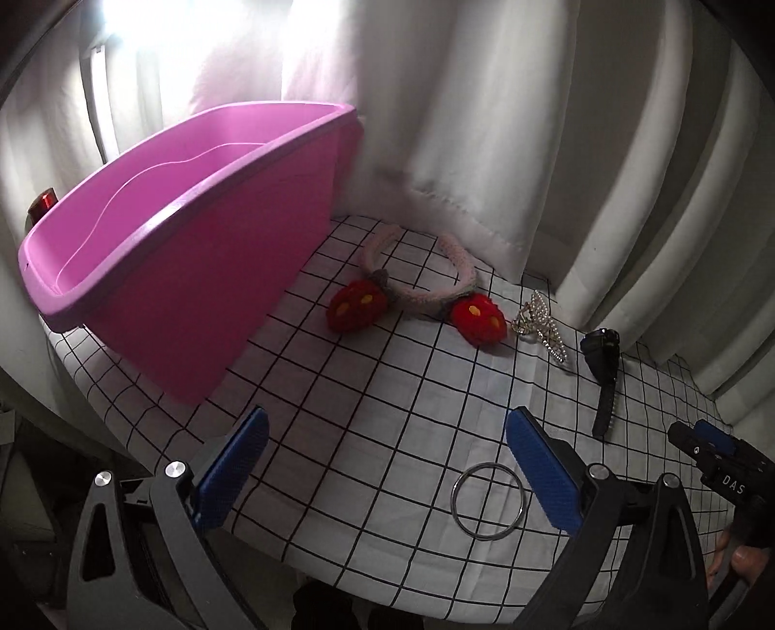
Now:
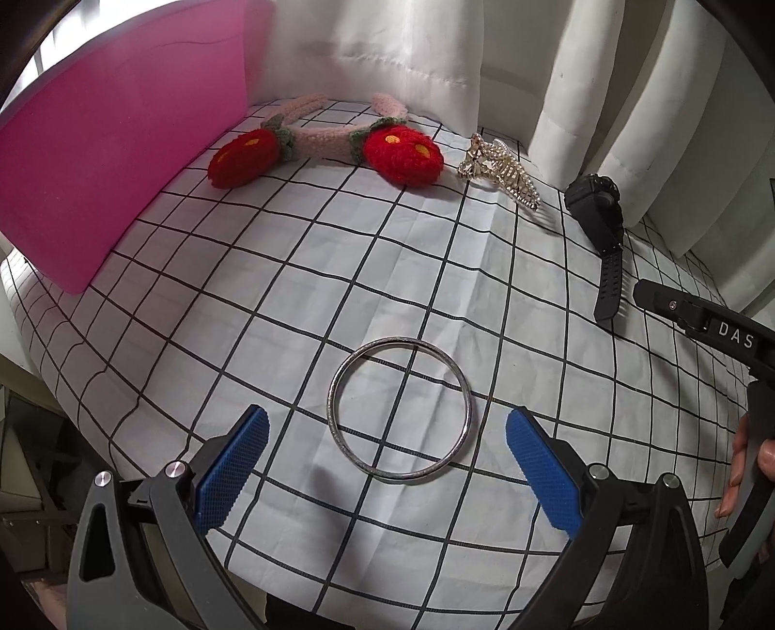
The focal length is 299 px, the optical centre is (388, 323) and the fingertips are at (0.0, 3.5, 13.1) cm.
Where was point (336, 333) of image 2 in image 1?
[452, 462]
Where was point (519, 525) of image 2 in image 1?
[546, 556]
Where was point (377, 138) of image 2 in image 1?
[462, 307]
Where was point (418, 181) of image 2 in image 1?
[488, 342]
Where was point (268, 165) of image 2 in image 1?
[375, 316]
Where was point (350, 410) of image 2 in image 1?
[462, 505]
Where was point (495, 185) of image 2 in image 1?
[535, 337]
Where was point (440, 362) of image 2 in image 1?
[507, 474]
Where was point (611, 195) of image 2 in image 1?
[613, 342]
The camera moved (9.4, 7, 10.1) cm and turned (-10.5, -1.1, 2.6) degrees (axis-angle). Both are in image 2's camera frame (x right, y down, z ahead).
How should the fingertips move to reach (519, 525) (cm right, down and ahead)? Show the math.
In image 1: (546, 556)
Lens distortion: too large to triangulate
Depth ~ 11.9 cm
Right of the camera ~ 6.9 cm
Down from the camera ~ 10.6 cm
From the fingertips = (right, down, depth) - fingertips = (6.9, 10.6, 11.9) - (0.0, 3.5, 13.1) = (6.9, 7.1, -1.2) cm
Between the fingers? no
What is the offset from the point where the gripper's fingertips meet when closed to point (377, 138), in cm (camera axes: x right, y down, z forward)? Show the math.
In image 1: (462, 307)
Lens distortion: too large to triangulate
Depth ~ 20.3 cm
Right of the camera ~ -0.9 cm
Down from the camera ~ -14.6 cm
From the fingertips = (right, down, depth) - fingertips = (-0.9, -14.6, 20.3) - (0.0, 3.5, 13.1) = (-0.9, -18.1, 7.2) cm
Between the fingers? no
